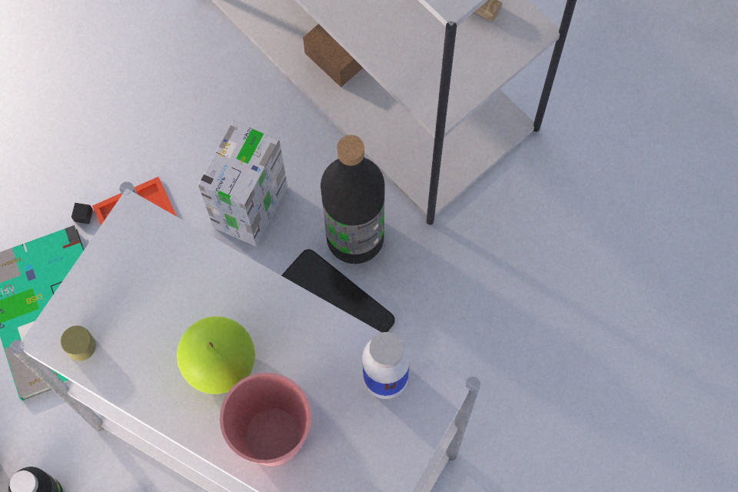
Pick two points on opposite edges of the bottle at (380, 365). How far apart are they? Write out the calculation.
Real span ≈ 4.2 cm
Opposite edges: (363, 365), (409, 365)
Span in pixels = 409 - 363 = 46 px
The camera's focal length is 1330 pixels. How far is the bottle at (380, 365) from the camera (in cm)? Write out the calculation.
Depth = focal length × real span / span in pixels = 1330 × 4.2 / 46 = 121.4 cm
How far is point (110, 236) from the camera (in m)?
1.32
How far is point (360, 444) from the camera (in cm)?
125.6
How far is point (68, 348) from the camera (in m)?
1.26
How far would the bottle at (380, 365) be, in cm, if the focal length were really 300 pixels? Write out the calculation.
Depth = focal length × real span / span in pixels = 300 × 4.2 / 46 = 27.4 cm
